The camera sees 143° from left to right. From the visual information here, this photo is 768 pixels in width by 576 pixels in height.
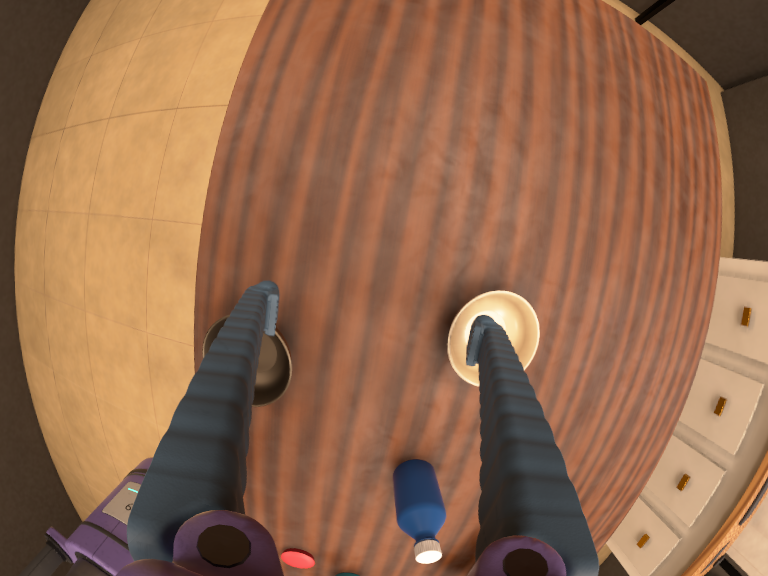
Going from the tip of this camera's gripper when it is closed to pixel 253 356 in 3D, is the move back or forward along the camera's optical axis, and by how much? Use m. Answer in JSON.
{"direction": "back", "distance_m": 0.168}

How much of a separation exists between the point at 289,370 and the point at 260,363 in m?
0.062

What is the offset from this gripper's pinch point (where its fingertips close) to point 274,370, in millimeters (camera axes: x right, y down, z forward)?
(-122, 66, 42)

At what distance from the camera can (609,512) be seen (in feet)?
1.399

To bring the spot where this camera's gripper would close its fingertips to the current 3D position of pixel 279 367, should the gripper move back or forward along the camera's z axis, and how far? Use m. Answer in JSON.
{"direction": "forward", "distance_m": 0.041}

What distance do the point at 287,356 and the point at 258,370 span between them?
73 millimetres

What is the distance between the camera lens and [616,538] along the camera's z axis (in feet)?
3.112

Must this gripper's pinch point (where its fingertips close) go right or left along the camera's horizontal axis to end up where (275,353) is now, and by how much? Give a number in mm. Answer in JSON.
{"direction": "left", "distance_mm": 119}

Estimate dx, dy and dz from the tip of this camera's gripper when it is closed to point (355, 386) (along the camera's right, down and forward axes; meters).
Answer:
(-0.025, 0.087, 0.058)

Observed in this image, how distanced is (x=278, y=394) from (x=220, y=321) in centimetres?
10.2

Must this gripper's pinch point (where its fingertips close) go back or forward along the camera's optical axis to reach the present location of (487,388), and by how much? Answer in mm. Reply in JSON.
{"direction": "back", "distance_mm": 142}

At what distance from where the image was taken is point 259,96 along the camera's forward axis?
30.9 centimetres

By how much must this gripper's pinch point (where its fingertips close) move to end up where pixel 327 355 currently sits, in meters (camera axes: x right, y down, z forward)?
(-0.057, 0.047, 0.052)

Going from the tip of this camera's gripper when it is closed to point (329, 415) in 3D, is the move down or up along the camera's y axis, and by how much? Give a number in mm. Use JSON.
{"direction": "down", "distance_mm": 129}

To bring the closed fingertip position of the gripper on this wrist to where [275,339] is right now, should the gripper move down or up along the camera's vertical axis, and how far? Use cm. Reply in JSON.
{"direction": "down", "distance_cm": 2.7}

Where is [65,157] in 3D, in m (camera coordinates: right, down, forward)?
(-1.979, -0.811, 1.033)

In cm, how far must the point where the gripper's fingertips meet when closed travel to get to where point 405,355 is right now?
8.0

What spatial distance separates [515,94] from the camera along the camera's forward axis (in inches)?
12.55

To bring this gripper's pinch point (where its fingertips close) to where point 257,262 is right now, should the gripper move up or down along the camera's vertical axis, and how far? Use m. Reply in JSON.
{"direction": "up", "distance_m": 0.063}

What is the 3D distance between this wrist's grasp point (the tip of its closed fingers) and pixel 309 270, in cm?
9.9
